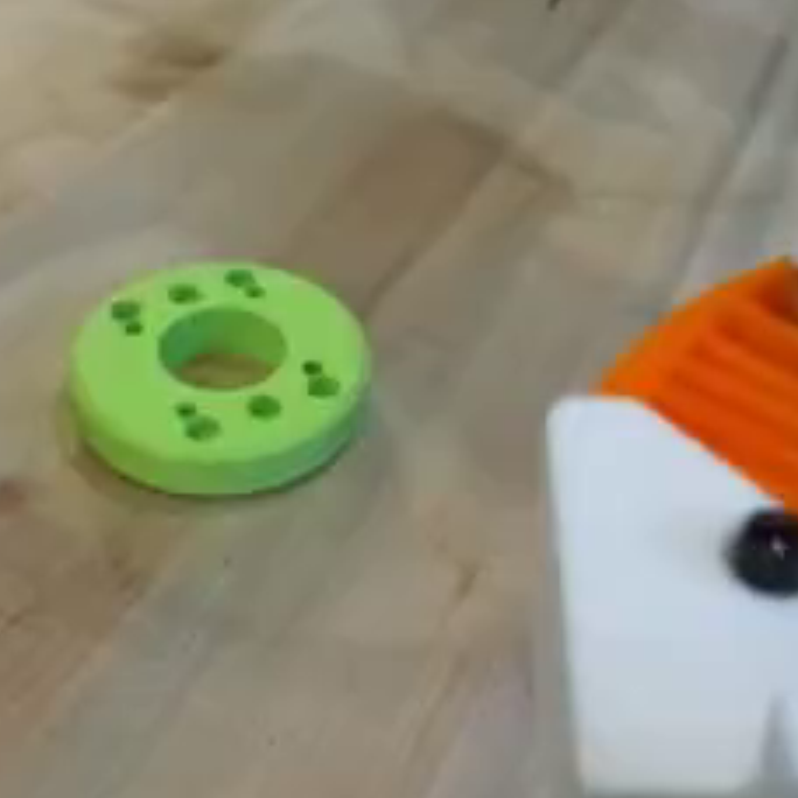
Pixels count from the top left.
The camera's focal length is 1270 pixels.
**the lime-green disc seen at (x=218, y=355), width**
8.6 cm or so.

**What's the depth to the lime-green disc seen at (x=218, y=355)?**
That's 40.7 cm.

